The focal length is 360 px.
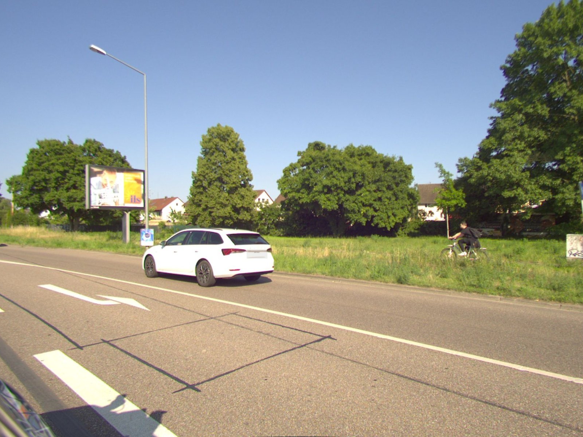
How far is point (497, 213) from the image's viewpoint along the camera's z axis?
42.0m

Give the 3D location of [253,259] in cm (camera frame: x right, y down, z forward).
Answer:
(-83, 88, 799)

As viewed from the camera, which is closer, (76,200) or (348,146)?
(348,146)

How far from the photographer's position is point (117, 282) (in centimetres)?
992

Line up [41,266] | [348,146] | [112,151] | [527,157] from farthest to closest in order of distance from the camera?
[112,151] → [348,146] → [527,157] → [41,266]

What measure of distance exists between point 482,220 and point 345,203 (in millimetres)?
18209

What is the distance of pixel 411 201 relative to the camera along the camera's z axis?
3812cm

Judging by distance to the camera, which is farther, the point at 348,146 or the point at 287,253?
the point at 348,146

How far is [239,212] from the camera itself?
4870 cm

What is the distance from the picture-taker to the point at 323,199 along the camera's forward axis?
35.3 metres

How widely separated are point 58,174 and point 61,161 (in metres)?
2.07

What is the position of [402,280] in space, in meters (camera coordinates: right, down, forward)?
(2.78, 1.52, 9.00)

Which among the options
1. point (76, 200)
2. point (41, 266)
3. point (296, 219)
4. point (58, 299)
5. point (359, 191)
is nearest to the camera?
point (58, 299)

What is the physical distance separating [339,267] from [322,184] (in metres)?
25.6

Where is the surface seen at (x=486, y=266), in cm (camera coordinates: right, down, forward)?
(557, 133, 1025)

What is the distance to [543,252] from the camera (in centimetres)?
1588

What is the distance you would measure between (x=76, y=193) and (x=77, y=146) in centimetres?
1335

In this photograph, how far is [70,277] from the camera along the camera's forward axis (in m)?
11.2

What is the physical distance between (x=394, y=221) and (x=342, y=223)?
25.2 feet

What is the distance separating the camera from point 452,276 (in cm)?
933

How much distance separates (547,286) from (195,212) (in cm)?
4431

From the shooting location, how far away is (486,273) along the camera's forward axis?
30.8 ft

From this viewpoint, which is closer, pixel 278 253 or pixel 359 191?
pixel 278 253
